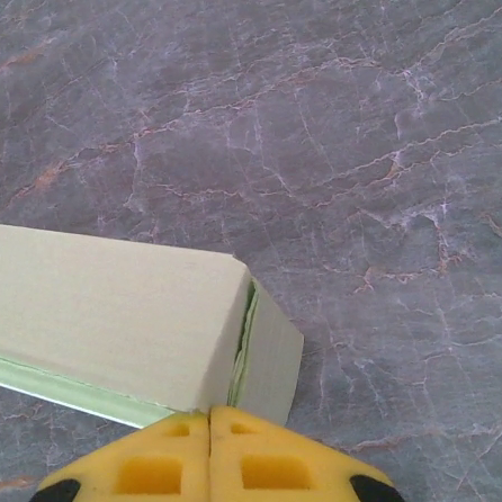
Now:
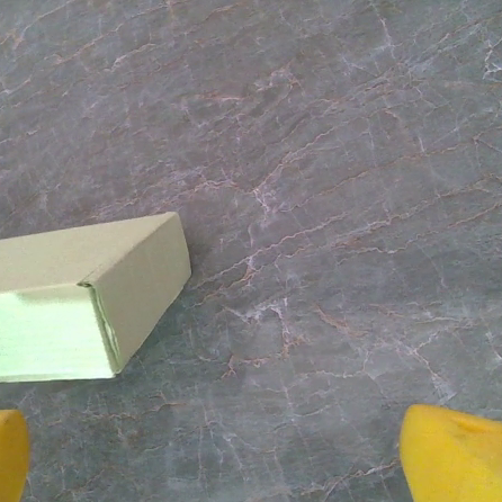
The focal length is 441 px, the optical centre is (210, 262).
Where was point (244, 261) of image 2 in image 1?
[389, 157]
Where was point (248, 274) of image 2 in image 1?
[393, 172]
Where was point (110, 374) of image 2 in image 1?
moved
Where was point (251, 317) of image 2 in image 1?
[396, 224]
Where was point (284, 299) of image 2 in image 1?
[442, 206]
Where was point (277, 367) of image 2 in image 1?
[431, 285]
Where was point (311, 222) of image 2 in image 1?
[482, 115]
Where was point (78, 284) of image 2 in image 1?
moved
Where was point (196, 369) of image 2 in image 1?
[319, 281]
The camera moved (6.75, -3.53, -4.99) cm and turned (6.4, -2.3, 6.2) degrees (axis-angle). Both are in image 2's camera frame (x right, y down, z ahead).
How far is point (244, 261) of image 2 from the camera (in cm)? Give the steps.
In image 1: (389, 157)
Lens distortion: small
Corrected for the turn = (389, 157) rotated by (-6.4, 2.3, -6.2) degrees = (396, 187)
Disparity in x = 396 − 244 = 152 px
Pixels from centre = 396 − 210 = 186 px
Depth = (focal length × move right − pixels from centre × move ahead) ÷ disparity = (441 × 6.75 − 186 × (-4.99)) ÷ 152 = (2976.75 − (-928.14)) ÷ 152 = 3904.89 ÷ 152 = 25.7 cm
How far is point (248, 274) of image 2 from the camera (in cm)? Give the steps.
In image 1: (393, 172)
Lens distortion: small
Corrected for the turn = (393, 172) rotated by (-6.4, 2.3, -6.2) degrees = (402, 201)
Disparity in x = 402 − 248 = 154 px
Pixels from centre = 402 − 210 = 192 px
Depth = (focal length × move right − pixels from centre × move ahead) ÷ disparity = (441 × 6.75 − 192 × (-4.99)) ÷ 154 = (2976.75 − (-958.08)) ÷ 154 = 3934.83 ÷ 154 = 25.6 cm
